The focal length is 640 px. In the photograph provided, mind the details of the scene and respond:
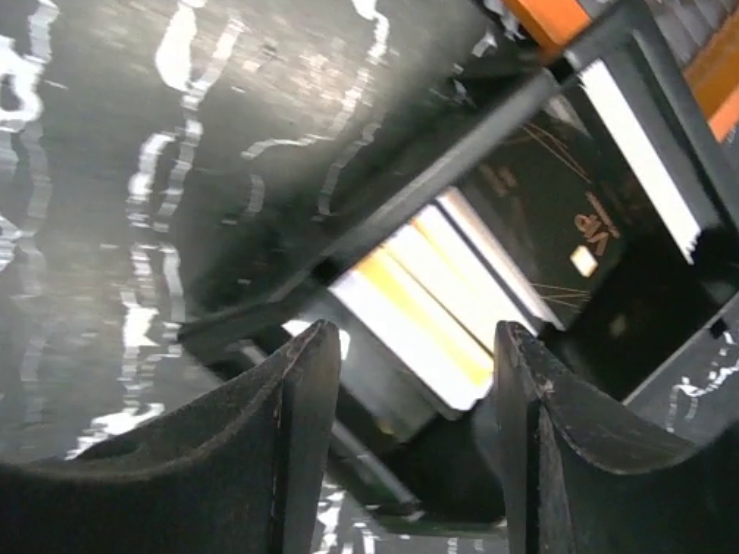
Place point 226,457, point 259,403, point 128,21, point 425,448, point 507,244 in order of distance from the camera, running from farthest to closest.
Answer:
point 425,448, point 507,244, point 128,21, point 259,403, point 226,457

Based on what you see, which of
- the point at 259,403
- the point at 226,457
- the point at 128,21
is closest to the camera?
the point at 226,457

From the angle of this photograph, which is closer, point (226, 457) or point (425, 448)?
point (226, 457)

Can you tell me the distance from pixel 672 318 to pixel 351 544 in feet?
0.576

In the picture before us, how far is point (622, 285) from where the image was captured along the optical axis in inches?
9.94

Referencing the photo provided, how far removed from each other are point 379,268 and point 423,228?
22mm

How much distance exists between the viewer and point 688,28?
0.263 meters

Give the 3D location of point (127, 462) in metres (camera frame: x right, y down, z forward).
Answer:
(-0.025, 0.019, 0.071)

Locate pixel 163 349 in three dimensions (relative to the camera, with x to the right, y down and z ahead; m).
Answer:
(-0.077, 0.027, 0.255)

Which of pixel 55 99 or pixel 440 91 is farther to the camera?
pixel 440 91

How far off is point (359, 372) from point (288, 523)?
16.3cm

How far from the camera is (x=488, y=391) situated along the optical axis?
268 mm

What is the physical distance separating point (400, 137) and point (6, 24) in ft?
0.447

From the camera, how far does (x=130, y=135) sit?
232 millimetres

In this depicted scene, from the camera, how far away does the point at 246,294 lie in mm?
256

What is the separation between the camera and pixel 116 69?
226mm

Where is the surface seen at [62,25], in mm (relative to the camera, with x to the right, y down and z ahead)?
(-100, -83, 219)

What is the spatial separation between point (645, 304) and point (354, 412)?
123mm

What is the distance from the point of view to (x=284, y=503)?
9.8 cm

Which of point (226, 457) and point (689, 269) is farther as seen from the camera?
point (689, 269)

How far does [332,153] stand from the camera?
24.9 cm

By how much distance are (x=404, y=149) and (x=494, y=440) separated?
122 millimetres

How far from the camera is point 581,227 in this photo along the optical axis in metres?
0.252
